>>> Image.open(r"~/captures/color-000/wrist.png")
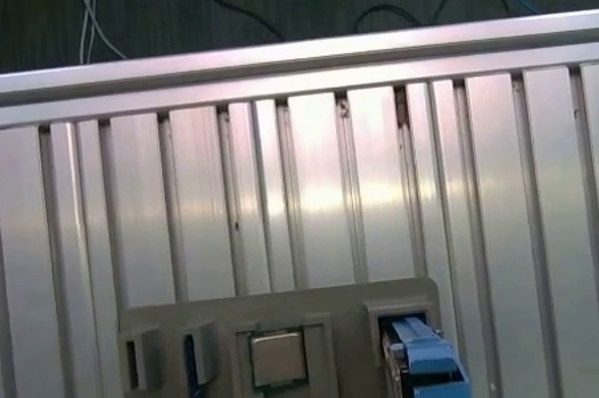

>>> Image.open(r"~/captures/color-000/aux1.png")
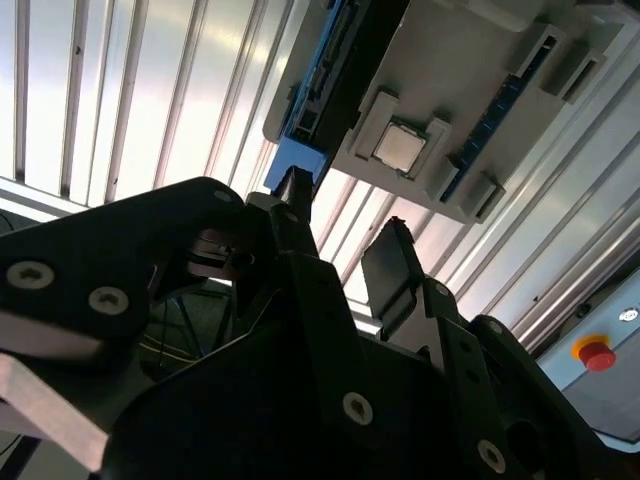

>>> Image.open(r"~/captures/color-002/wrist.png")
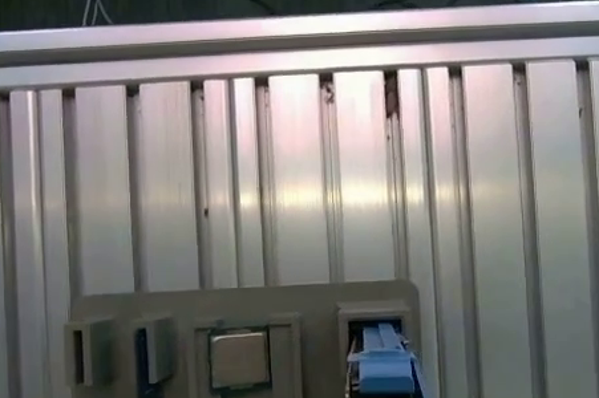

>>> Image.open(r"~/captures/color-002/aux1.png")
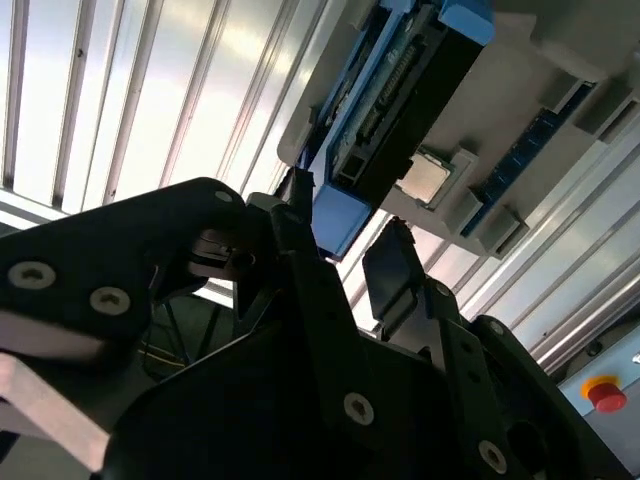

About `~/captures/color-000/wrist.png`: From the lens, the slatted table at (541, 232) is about thirty-six centimetres away.
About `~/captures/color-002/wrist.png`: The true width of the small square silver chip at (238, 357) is three centimetres.
